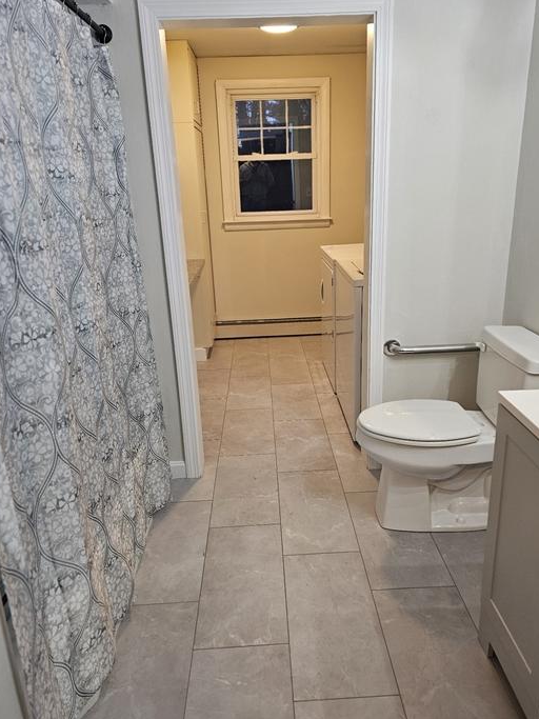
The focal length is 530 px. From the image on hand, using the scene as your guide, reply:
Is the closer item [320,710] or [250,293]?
[320,710]

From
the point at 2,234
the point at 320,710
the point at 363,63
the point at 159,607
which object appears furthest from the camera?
the point at 363,63

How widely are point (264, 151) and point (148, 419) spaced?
3150 millimetres

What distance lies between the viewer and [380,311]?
7.73 ft

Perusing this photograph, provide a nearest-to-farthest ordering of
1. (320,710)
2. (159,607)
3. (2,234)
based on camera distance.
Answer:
(2,234) < (320,710) < (159,607)

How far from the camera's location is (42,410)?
4.02 feet

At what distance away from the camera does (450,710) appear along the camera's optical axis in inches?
56.4

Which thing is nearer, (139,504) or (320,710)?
(320,710)

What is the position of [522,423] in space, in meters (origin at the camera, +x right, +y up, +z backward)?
(0.61, -0.15, -1.26)

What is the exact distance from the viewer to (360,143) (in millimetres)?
4480

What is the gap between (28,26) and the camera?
50.0 inches

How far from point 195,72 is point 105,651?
394cm

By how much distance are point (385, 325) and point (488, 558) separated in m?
1.15

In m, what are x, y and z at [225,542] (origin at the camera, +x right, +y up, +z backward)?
(-0.18, -0.74, -2.15)

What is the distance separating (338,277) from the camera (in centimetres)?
307

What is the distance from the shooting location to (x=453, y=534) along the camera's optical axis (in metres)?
2.14

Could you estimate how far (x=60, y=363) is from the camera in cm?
127

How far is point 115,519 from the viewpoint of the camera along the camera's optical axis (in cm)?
176

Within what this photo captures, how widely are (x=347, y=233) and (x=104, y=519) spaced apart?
3641mm

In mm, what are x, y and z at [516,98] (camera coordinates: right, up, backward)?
(983, 1040, -2074)

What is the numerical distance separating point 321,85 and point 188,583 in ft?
12.8

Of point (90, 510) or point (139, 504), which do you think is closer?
point (90, 510)

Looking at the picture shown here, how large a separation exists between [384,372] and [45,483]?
5.33ft
